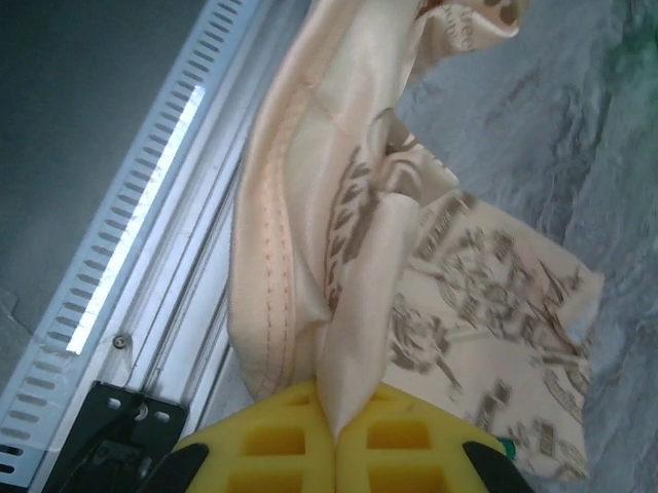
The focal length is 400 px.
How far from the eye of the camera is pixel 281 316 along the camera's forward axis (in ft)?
0.283

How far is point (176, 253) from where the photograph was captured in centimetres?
31.2

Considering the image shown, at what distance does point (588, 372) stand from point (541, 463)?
0.357 feet

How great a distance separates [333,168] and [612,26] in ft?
2.020

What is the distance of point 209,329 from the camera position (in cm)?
31.2

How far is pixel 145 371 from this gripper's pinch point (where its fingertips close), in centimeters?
25.1

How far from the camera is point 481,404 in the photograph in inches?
14.63

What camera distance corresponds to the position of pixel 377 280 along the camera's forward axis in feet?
0.254

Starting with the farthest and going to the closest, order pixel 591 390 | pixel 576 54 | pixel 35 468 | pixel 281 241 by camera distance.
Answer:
pixel 576 54
pixel 591 390
pixel 35 468
pixel 281 241

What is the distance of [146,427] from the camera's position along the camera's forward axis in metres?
0.286

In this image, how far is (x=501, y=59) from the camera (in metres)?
0.446

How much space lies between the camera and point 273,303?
0.086m

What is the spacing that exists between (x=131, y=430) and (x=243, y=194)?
271mm

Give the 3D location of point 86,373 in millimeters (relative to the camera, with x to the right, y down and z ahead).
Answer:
(-173, 90, 283)

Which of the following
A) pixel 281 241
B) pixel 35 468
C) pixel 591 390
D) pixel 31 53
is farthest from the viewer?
pixel 591 390

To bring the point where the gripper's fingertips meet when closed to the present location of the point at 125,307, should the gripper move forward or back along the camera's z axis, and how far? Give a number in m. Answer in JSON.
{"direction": "forward", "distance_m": 0.202}

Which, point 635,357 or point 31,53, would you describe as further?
point 635,357

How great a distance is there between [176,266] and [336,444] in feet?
0.899

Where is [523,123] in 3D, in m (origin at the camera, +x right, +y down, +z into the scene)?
(0.215, -0.137, 0.443)

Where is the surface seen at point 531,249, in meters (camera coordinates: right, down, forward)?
(0.201, 0.002, 0.400)

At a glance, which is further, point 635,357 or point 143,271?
point 635,357

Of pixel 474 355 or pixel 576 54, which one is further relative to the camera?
pixel 576 54

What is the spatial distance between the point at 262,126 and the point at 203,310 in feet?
0.830

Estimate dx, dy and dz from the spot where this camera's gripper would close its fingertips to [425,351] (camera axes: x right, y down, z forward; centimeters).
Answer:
(8.5, 6.0, 27.2)

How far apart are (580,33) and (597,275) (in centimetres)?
30.6

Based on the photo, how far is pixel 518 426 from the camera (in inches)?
14.87

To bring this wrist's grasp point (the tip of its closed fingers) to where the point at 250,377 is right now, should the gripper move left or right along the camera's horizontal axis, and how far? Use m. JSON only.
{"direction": "left", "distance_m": 0.019}
